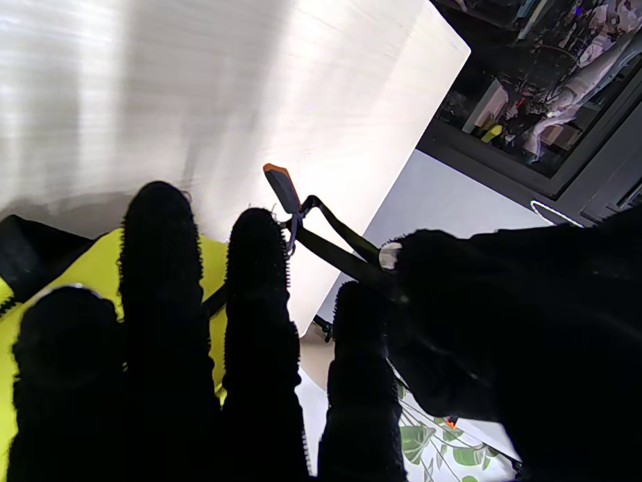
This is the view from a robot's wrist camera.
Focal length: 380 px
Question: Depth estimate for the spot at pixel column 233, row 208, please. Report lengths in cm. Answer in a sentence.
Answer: The camera is 24.6 centimeters from the spot at pixel column 233, row 208.

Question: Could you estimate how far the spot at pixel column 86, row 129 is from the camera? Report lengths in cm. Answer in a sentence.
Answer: Its depth is about 12.6 centimeters.

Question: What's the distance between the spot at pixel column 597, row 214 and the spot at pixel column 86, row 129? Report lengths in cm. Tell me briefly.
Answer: Just about 100.3 centimeters.

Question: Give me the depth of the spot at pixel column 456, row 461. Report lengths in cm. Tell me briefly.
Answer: 87.5 centimeters.

